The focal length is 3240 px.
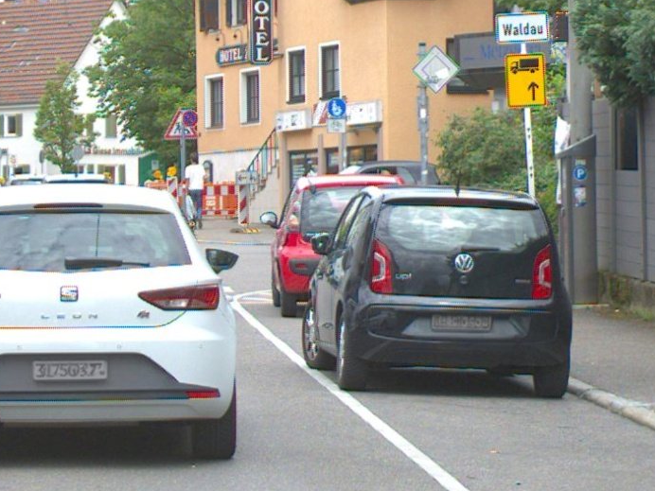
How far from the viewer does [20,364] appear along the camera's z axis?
15738 millimetres

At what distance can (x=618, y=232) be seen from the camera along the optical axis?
109 ft

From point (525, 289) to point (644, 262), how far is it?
11.1m

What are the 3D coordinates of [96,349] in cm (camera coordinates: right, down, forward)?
(-112, 50, 1575)

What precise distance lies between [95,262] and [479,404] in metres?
6.58

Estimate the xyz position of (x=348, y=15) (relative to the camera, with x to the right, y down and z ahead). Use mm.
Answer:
(528, -5617, 79649)

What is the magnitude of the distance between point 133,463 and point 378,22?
61.3 metres

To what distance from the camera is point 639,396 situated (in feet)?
73.2

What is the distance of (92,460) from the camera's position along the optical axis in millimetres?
17125

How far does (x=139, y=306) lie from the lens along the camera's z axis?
15.8 metres

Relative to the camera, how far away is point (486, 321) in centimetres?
2246

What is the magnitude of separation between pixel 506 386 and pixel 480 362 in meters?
1.57

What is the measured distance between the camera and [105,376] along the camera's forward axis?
15902mm

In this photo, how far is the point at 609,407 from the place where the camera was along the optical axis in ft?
72.9

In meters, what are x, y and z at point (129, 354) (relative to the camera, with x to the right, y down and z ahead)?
(-0.97, 0.53, 15.78)

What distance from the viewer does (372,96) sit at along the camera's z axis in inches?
2673
